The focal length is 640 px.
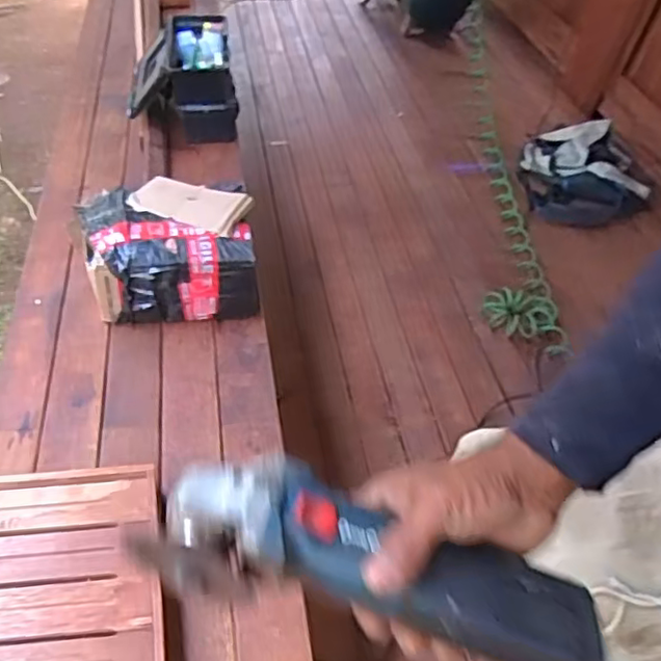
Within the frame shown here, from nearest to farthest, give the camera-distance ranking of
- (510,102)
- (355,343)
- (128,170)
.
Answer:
(128,170) → (355,343) → (510,102)

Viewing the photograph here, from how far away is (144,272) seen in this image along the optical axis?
97.1 centimetres

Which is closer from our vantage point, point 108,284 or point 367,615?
point 367,615

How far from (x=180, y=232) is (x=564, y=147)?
137.3 cm

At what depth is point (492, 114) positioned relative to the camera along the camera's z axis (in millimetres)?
2152

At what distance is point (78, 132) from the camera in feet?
4.423

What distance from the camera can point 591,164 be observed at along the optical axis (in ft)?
6.489

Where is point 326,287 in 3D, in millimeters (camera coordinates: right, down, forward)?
(-24, -116, 1672)

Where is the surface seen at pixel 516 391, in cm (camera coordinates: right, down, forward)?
(38.6, 12.8, 154.5)

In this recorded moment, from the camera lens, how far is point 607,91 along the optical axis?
2.133 metres

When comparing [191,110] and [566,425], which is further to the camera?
[191,110]

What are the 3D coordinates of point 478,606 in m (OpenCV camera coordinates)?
(0.077, 0.154, 0.394)

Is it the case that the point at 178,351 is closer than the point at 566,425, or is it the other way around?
the point at 566,425

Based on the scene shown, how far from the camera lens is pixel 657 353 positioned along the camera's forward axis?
410 mm

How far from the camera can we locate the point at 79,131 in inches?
53.24

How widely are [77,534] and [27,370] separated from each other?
1.017ft

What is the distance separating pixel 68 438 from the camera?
2.906 feet

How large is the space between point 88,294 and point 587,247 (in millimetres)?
1279

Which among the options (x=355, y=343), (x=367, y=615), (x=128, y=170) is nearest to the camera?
(x=367, y=615)

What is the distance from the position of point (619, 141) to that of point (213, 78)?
4.153 ft

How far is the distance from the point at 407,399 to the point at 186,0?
1.283 metres

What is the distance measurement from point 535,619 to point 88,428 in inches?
27.08

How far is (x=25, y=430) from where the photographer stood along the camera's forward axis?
86.9 cm
